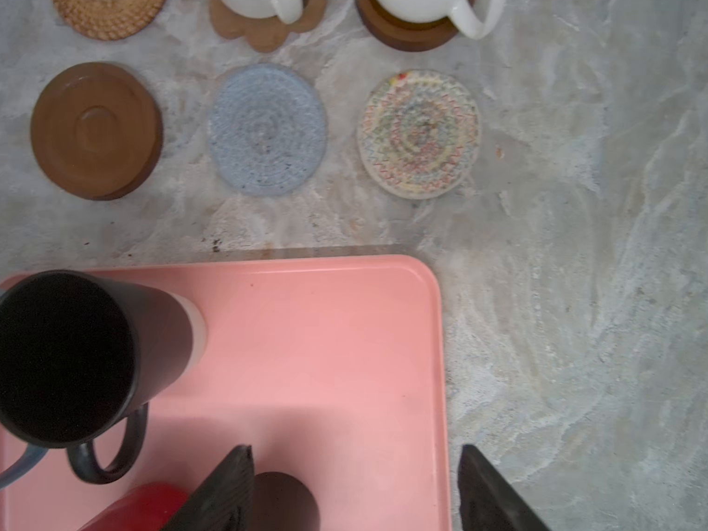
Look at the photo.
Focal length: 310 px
- What's the approach distance from the fingertips to the black mug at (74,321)?
- 0.122 metres
- I need the approach-axis distance from the fingertips to the grey-blue crochet coaster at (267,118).
- 0.245 metres
- left/right + up/down from the tool axis to the grey-blue crochet coaster
- left: 0.068 metres / up: 0.087 metres
- alignment move for the dark wooden disc at (96,124)?
- left: 0.217 metres / up: 0.083 metres
